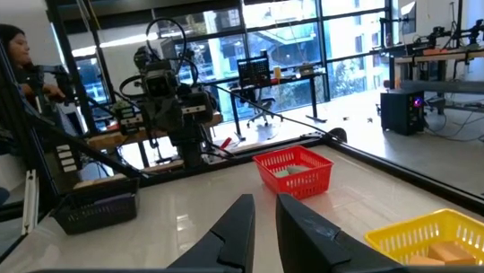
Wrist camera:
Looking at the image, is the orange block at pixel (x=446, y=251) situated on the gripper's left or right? Compared with the jaws, the orange block at pixel (x=446, y=251) is off to the right.
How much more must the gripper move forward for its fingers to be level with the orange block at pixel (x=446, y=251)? The axial distance from the jaws to the orange block at pixel (x=446, y=251) is 5.7 inches.
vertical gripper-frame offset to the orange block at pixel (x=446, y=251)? The gripper's vertical error to the orange block at pixel (x=446, y=251), expressed in its own frame, is 5.3 inches down.
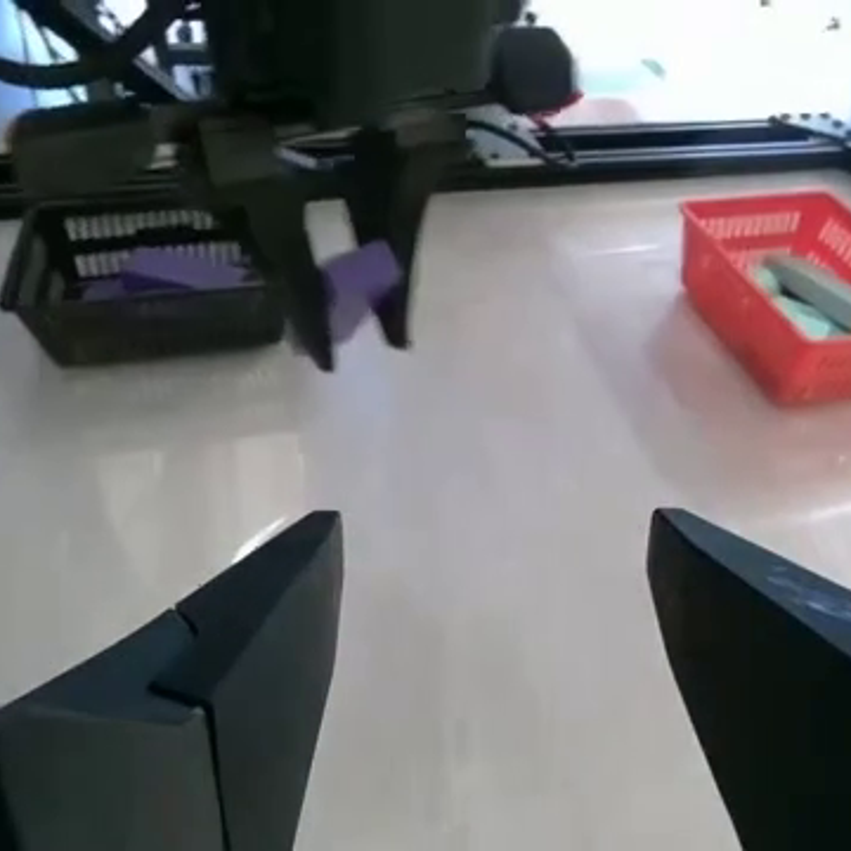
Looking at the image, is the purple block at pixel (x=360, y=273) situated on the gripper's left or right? Compared with the jaws, the purple block at pixel (x=360, y=273) is off to the left.
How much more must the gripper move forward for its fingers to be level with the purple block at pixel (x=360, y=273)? The axial distance from the jaws to the purple block at pixel (x=360, y=273) is 6.3 inches.
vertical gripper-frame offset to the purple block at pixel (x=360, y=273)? The gripper's vertical error to the purple block at pixel (x=360, y=273), expressed in its own frame, is 0.5 inches up.
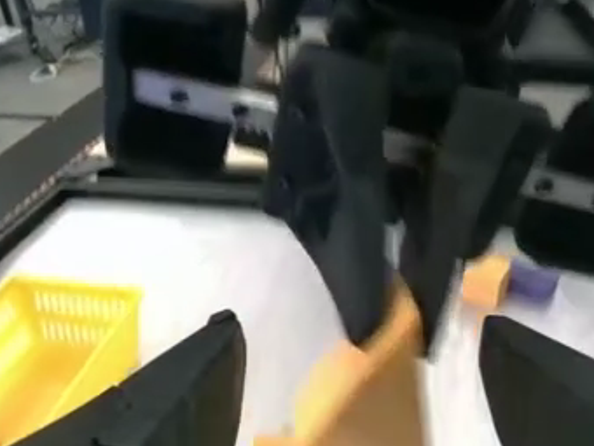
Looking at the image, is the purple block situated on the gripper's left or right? Compared with the jaws, the purple block is off to the right.
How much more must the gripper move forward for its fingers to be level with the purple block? The axial distance from the jaws to the purple block is 12.7 inches.
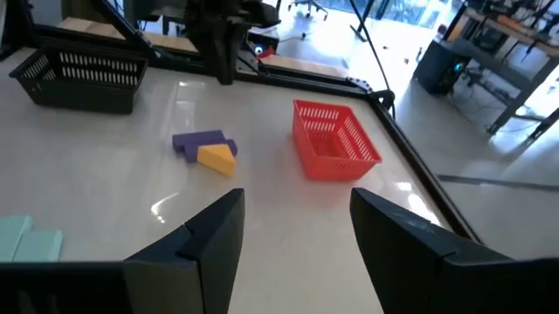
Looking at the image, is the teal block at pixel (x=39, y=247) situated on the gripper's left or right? Compared with the jaws, the teal block at pixel (x=39, y=247) is off to the left.
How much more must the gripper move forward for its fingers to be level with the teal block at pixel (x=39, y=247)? The axial distance from the jaws to the teal block at pixel (x=39, y=247) is 4.5 inches.
